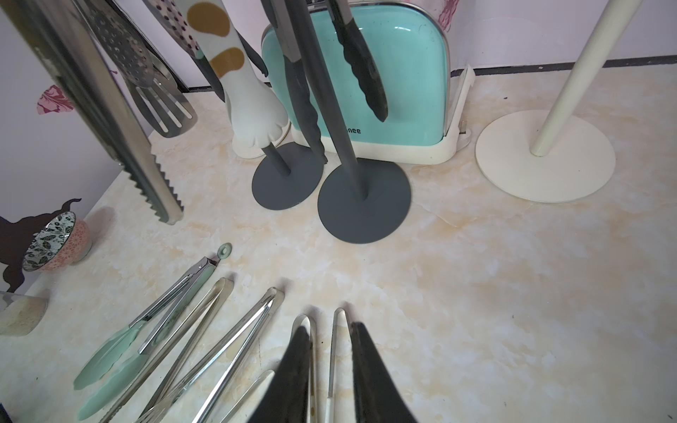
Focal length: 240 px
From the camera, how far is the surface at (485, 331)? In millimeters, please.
238 millimeters
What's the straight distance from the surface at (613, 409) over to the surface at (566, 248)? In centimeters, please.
12.7 centimeters
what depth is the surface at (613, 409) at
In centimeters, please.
19.1 centimeters
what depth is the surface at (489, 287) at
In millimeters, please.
255 millimeters
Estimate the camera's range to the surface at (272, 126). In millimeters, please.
198 millimeters
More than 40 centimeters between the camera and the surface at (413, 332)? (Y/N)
N
